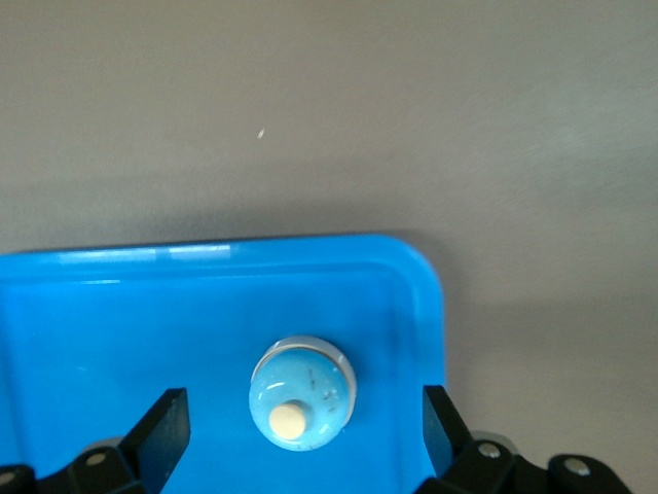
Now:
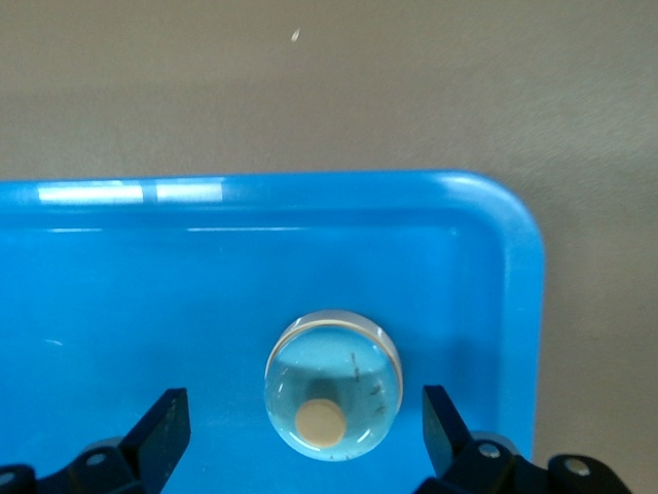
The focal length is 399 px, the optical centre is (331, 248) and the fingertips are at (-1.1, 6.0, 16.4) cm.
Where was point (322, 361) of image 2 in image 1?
[289, 375]
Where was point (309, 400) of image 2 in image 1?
[279, 405]
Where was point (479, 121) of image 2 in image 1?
[398, 194]
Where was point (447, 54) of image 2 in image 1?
[373, 144]
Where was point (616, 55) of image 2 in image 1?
[493, 141]
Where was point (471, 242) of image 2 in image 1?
[394, 283]
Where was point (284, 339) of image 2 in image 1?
[263, 359]
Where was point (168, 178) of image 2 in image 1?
[173, 243]
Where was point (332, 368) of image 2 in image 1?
[295, 381]
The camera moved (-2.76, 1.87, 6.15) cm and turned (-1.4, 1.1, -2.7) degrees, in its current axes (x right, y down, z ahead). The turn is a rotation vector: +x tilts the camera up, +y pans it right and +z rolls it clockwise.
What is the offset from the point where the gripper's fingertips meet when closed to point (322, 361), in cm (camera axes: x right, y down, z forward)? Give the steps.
Match in image 1: (289, 375)
Lens distortion: small
Corrected for the turn = (289, 375) rotated by (1.4, -1.1, 2.7) degrees = (276, 362)
Shift in x = 276 − 322 = -46 px
Pixels from centre = 276 − 331 = -55 px
Depth = (focal length × move right − pixels from centre × move ahead) ÷ shift = (399 × (-2.76) − (-55) × 6.15) ÷ (-46) = (-1101.24 − (-338.25)) ÷ (-46) = -762.99 ÷ (-46) = 16.6 cm
Right of the camera = (x − centre x) × depth ÷ focal length = (322 − 331) × 16.6 ÷ 399 = -0.4 cm
Down from the camera = (y − centre y) × depth ÷ focal length = (361 − 248) × 16.6 ÷ 399 = 4.7 cm
From the fingertips = (right, down, depth) − fingertips = (-0.4, 4.7, 16.6) − (-1.1, 6.0, 16.4) = (0.7, -1.3, 0.2) cm
Would closing now pinch that exact spot? maybe
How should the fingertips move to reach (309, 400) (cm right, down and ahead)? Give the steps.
Match in image 1: (279, 405)
Lens distortion: small
Corrected for the turn = (279, 405) rotated by (1.4, -1.1, 2.7) degrees = (265, 392)
Shift in x = 265 − 309 = -44 px
Pixels from centre = 265 − 331 = -66 px
Depth = (focal length × move right − pixels from centre × move ahead) ÷ shift = (399 × (-2.76) − (-66) × 6.15) ÷ (-44) = (-1101.24 − (-405.9)) ÷ (-44) = -695.34 ÷ (-44) = 15.8 cm
Right of the camera = (x − centre x) × depth ÷ focal length = (309 − 331) × 15.8 ÷ 399 = -0.9 cm
Down from the camera = (y − centre y) × depth ÷ focal length = (400 − 248) × 15.8 ÷ 399 = 6.0 cm
From the fingertips = (right, down, depth) − fingertips = (-0.9, 6.0, 15.8) − (-1.1, 6.0, 16.4) = (0.2, 0.0, -0.6) cm
Would closing now pinch that exact spot? yes
